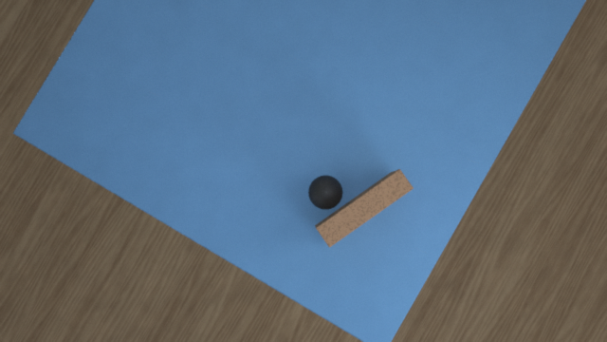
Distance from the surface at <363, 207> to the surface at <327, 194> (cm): 7
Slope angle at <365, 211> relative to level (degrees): 0
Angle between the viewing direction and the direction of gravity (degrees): 3
